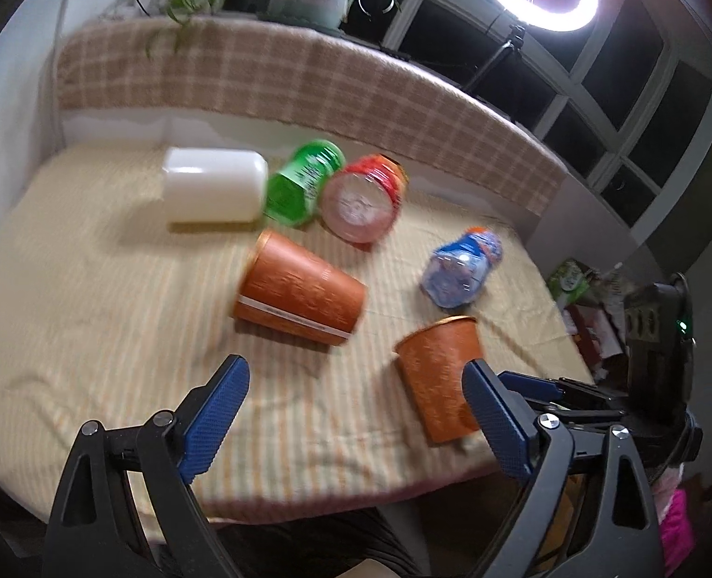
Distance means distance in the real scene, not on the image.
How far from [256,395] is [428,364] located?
126 millimetres

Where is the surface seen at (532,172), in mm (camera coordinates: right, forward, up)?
(348, 454, 228)

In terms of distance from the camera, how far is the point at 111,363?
0.145 meters

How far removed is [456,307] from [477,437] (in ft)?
0.508

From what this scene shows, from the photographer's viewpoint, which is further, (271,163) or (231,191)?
(271,163)

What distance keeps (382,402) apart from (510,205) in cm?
50.3

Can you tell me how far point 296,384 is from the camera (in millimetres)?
199

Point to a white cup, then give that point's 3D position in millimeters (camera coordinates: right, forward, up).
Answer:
(214,192), at (-125, 223, 86)

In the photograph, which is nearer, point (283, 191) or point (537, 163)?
point (283, 191)

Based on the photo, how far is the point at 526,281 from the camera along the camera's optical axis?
0.454 meters

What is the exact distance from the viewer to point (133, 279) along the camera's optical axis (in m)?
0.191

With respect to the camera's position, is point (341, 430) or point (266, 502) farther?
point (341, 430)

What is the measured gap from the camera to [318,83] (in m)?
0.301

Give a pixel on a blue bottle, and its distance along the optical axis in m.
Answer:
[461, 266], 0.273 m

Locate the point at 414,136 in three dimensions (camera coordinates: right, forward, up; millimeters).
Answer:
(90, 384, 229)

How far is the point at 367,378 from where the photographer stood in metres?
0.225

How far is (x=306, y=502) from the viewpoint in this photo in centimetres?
14.8

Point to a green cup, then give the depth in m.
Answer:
(303,181), 0.267 m

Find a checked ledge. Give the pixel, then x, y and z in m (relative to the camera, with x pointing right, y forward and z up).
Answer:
[304,93], at (-0.066, 0.309, 0.256)

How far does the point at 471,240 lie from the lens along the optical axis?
0.315 meters

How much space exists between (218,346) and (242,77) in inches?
12.84

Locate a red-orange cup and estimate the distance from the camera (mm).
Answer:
(364, 202), 288 mm
